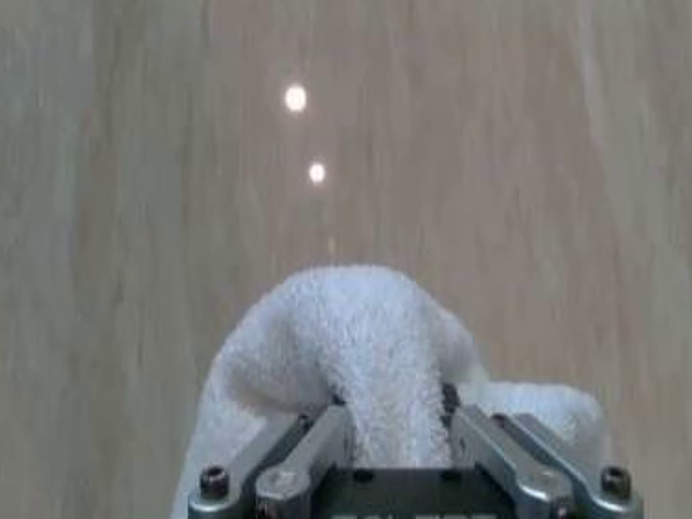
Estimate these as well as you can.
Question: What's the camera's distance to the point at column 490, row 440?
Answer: 16.0cm.

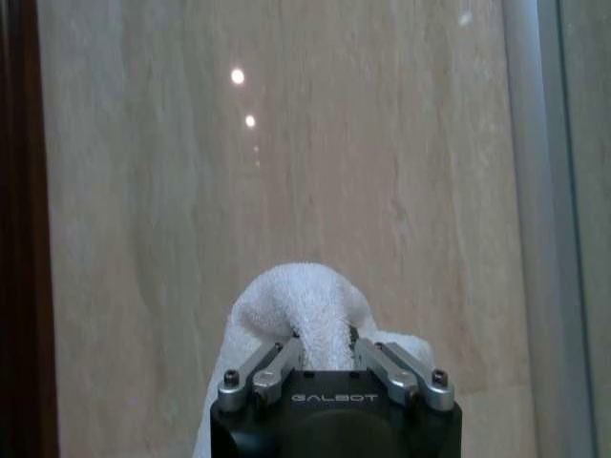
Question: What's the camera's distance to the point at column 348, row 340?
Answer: 20.3cm.

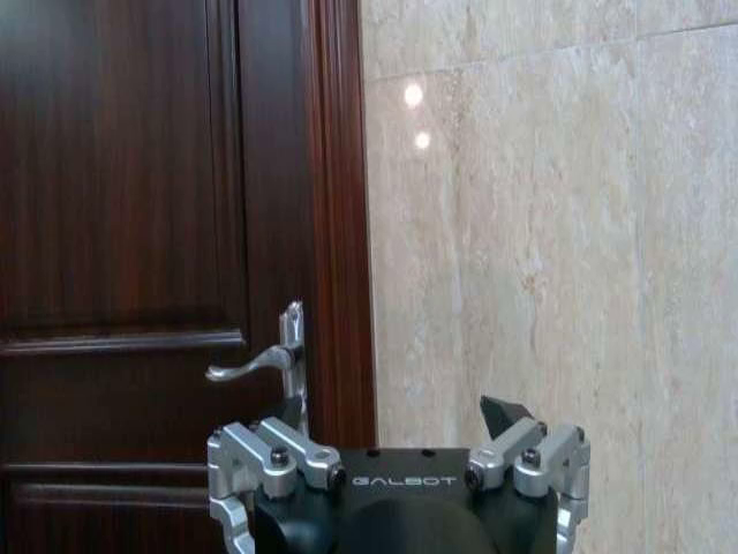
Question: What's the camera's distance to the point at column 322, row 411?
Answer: 38.4cm.

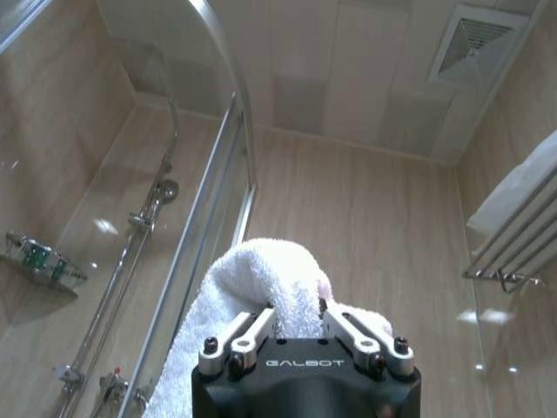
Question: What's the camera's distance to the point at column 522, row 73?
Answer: 108.8cm.

